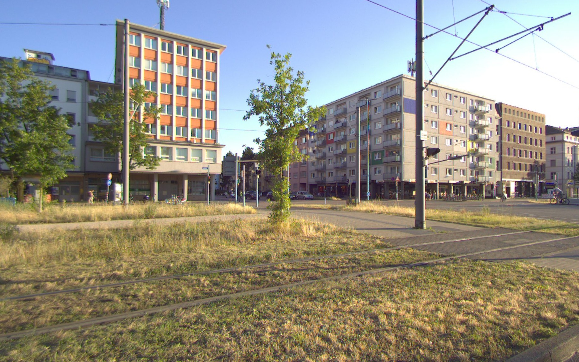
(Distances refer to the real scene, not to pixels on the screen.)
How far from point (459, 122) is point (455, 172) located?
32.4ft

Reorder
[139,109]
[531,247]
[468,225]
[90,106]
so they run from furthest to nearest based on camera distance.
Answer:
[139,109] > [90,106] > [468,225] > [531,247]

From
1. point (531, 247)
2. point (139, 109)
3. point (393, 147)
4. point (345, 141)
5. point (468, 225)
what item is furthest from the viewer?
point (345, 141)

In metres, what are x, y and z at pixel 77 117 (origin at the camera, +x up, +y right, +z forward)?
(8.62, -29.70, 44.97)

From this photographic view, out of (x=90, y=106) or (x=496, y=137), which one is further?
(x=496, y=137)

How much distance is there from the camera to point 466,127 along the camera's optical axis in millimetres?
64245

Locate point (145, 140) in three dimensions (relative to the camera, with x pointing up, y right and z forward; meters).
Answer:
(4.57, -17.10, 37.94)

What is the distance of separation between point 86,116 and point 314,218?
4494cm

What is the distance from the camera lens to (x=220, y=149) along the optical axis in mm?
47868

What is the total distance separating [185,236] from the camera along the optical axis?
963 cm

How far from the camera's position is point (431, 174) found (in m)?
58.6

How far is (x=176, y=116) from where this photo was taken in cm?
4524

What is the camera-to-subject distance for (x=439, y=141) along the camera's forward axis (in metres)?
60.0

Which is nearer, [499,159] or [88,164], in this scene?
[88,164]

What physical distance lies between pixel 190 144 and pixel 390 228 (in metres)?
39.5

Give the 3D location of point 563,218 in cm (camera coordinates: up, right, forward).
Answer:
(-179, 1358, 1551)

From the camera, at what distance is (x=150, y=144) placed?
143ft

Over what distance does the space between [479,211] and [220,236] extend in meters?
14.0

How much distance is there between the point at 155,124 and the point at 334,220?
3798 centimetres

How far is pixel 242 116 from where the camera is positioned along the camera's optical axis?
9996 millimetres

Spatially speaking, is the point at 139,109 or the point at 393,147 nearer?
the point at 139,109

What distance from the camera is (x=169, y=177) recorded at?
50.6 meters

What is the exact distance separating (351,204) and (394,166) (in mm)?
38328
